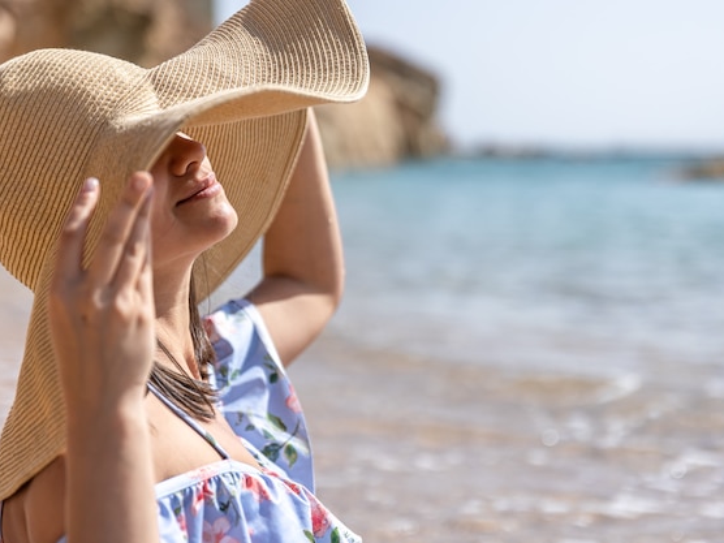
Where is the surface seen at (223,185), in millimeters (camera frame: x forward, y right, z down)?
(1984, -251, -155)

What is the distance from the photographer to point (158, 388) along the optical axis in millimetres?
1536

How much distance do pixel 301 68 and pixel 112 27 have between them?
63.2ft

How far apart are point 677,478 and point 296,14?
2.31 metres

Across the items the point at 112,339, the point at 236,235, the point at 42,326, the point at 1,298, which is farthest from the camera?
the point at 1,298

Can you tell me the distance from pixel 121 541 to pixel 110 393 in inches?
6.3

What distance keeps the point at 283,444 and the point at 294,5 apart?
760mm

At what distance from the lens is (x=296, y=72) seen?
5.67ft

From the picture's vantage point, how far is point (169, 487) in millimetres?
1420

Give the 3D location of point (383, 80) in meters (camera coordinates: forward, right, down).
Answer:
(54.08, 1.06, -9.45)

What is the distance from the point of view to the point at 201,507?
1.45m

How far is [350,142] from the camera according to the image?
142ft

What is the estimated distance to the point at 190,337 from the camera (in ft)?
5.95

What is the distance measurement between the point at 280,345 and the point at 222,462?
629mm

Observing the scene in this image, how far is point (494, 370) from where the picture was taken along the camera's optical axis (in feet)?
17.2

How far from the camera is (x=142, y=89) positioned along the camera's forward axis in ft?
5.21

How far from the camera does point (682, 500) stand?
329 cm

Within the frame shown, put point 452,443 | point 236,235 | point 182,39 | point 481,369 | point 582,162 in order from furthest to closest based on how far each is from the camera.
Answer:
point 582,162, point 182,39, point 481,369, point 452,443, point 236,235

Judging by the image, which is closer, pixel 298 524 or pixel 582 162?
pixel 298 524

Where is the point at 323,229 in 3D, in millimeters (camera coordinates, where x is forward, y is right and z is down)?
(2175, -76, -83)

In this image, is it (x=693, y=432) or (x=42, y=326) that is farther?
(x=693, y=432)

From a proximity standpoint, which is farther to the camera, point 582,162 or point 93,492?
point 582,162

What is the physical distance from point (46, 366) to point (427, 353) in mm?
4424
